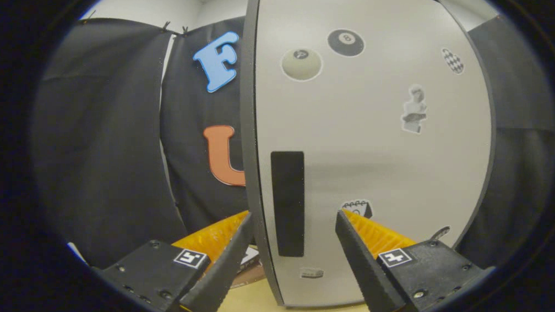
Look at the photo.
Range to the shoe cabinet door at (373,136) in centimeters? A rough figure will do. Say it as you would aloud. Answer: eighteen centimetres
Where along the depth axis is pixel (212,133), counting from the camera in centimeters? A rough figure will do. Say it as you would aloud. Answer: eighty-two centimetres
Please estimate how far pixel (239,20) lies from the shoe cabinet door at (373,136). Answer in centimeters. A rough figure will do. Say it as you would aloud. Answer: one hundred nineteen centimetres
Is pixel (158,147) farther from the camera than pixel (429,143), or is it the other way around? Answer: pixel (158,147)
